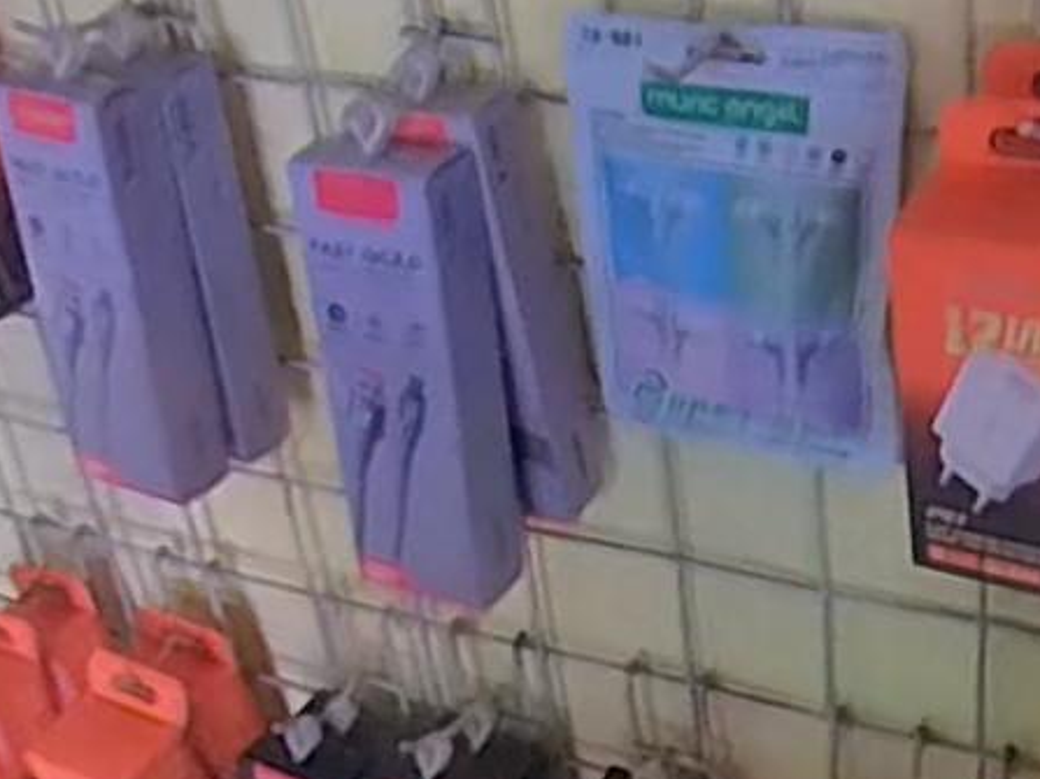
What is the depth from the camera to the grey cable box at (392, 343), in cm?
48.0
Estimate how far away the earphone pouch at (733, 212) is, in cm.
46.1
